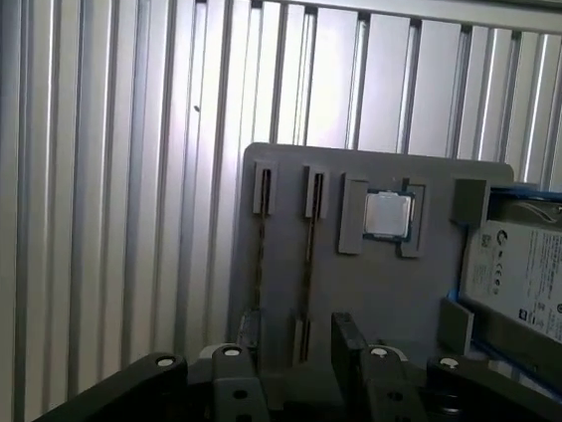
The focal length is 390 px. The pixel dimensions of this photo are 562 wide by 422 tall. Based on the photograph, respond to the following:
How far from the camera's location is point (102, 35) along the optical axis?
274mm

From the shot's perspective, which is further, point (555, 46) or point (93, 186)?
point (555, 46)

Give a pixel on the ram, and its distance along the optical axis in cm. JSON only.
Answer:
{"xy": [307, 262], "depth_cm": 29.2}

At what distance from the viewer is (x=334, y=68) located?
0.291 m

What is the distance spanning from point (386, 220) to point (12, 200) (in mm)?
273

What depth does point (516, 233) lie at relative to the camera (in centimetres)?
24.7

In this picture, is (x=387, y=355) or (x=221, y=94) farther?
(x=221, y=94)

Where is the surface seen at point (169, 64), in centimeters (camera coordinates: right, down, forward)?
(-8.0, -10.5, 28.0)

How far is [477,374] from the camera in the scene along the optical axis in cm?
10.5

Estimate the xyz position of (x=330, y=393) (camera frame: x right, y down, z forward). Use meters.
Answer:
(0.039, 0.143, 0.306)

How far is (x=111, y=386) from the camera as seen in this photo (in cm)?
9.1

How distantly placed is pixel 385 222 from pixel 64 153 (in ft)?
0.782

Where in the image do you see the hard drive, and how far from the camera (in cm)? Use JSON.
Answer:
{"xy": [537, 271], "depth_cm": 22.9}

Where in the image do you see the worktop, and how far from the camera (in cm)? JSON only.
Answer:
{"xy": [99, 172], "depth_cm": 28.2}

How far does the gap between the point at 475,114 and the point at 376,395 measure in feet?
0.899

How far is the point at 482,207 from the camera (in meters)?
0.265

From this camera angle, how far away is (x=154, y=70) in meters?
0.279

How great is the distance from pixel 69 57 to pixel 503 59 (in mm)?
319

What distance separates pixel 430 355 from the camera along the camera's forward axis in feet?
1.014

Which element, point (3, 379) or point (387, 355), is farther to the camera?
point (3, 379)

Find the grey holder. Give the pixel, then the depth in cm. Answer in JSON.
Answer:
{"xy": [387, 292], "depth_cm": 30.2}
